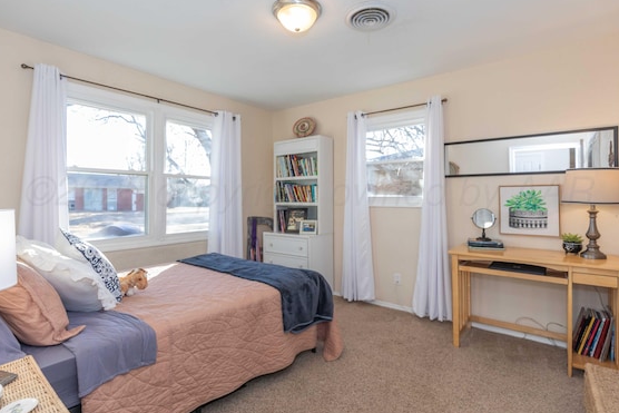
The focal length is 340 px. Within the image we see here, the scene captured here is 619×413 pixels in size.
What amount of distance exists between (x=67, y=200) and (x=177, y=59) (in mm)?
1462

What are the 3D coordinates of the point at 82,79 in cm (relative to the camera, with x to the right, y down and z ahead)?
(-188, -105, 280)

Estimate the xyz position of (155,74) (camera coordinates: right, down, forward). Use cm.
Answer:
(-149, -128, 327)

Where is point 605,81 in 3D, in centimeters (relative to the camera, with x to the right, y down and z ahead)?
(220, -93, 252)

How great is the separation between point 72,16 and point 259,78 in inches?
62.1

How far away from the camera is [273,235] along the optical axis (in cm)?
412

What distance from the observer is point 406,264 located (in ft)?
11.8

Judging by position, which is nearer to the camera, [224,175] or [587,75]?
[587,75]

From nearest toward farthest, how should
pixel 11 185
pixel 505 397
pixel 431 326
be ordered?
pixel 505 397
pixel 11 185
pixel 431 326

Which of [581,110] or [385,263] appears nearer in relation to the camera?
[581,110]

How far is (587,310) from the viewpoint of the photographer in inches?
99.0

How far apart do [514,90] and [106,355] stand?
11.1 ft

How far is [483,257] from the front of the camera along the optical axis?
263 centimetres

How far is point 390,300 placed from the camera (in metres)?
3.73

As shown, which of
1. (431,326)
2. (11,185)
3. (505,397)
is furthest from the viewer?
(431,326)

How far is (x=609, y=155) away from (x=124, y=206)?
13.2 ft

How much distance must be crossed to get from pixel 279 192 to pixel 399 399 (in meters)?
2.80

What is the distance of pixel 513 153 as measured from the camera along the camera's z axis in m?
2.92

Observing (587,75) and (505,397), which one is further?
(587,75)

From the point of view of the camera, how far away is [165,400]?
1.65m

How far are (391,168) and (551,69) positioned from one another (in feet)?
5.27

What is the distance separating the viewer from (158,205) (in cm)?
343

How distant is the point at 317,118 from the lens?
13.9 feet
